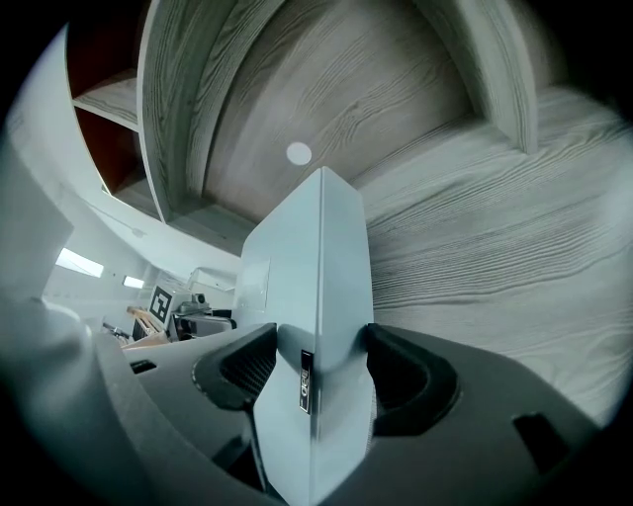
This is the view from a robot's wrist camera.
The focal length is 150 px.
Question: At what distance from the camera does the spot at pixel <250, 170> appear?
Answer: 12.0 inches.

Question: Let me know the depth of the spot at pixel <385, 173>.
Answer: 8.8 inches.

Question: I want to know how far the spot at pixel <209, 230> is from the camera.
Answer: 15.3 inches.

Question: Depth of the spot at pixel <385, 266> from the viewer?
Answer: 6.6 inches.

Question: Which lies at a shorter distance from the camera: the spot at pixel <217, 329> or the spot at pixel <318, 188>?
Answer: The spot at pixel <318, 188>.

